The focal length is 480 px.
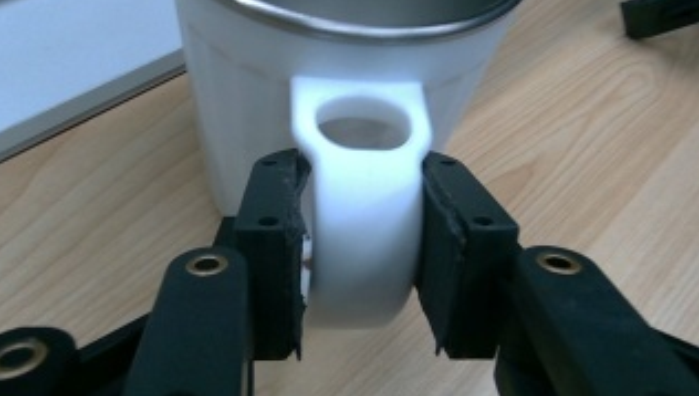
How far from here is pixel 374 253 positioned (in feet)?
0.30

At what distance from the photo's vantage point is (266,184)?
0.09 metres

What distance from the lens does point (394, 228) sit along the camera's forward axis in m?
0.09

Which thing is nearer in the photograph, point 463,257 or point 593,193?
point 463,257

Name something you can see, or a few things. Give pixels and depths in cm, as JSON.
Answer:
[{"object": "mug", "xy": [350, 38], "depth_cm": 9.2}]

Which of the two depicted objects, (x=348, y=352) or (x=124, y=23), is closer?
(x=348, y=352)

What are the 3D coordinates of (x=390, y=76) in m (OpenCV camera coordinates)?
(0.008, -0.025, 0.101)

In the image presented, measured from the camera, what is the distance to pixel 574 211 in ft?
0.68

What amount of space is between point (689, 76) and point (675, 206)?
0.330ft

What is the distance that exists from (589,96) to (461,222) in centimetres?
20.8

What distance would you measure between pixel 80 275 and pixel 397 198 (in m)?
0.12

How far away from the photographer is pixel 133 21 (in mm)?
211

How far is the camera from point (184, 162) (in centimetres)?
18.9

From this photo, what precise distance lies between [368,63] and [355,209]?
0.100 feet

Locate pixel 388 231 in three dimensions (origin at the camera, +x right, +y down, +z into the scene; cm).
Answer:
(0.7, 0.6, 9.0)

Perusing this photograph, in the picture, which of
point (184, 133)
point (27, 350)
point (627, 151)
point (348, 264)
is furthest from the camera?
point (627, 151)

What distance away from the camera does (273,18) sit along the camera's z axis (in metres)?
0.09

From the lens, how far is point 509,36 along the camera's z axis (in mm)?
271
